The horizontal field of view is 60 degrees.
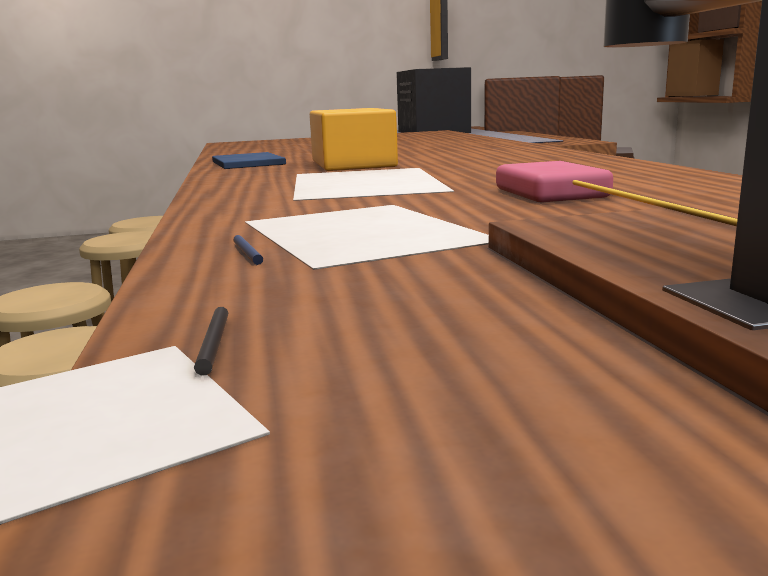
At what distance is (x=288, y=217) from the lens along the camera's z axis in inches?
52.05

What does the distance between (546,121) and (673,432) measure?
4.23 meters

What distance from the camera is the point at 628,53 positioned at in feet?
19.52

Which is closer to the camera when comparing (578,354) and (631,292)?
(578,354)

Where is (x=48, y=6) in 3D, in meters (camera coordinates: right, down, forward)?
(-2.471, -2.074, 4.906)

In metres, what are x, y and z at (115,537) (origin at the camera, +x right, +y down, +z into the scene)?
(-0.152, 0.141, 0.376)

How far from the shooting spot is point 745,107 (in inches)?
211.78

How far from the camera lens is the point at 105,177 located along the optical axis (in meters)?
5.30

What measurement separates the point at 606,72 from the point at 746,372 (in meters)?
6.05

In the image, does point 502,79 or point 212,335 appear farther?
point 502,79

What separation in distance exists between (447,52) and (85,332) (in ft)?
14.11

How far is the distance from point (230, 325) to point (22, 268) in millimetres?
4240

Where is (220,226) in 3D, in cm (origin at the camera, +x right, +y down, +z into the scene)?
(-31.3, -11.8, 127.4)

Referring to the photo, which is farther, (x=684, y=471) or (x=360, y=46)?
(x=360, y=46)

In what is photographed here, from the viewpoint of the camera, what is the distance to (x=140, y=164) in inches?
209.99

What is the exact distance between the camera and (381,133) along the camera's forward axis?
210.5cm

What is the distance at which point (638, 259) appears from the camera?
0.76 metres

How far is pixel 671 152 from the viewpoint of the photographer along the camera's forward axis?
6303mm

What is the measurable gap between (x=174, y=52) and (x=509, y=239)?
4927 mm

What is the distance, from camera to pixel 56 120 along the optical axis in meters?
5.12

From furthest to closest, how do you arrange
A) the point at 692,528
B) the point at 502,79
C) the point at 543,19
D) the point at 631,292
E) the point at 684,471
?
1. the point at 543,19
2. the point at 502,79
3. the point at 631,292
4. the point at 684,471
5. the point at 692,528

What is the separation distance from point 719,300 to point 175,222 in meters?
1.04

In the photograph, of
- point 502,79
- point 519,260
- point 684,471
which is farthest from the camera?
point 502,79
